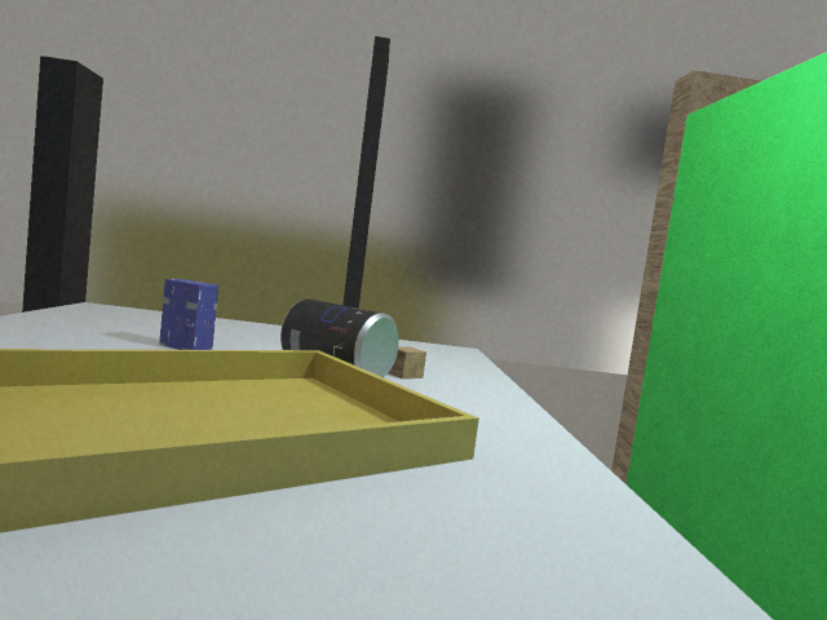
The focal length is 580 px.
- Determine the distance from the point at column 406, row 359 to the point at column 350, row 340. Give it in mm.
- 92 millimetres.
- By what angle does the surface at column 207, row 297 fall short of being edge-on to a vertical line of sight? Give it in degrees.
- 0°.
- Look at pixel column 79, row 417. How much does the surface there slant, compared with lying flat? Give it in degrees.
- 0°.
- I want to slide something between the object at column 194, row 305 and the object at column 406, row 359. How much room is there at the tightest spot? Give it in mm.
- 199 millimetres.
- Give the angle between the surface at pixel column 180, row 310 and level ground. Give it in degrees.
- 90°.
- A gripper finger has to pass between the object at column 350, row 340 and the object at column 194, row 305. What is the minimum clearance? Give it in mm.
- 88 millimetres.
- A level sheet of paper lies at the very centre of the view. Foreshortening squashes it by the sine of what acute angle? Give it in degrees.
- 5°.
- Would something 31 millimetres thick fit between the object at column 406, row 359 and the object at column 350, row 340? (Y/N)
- N.
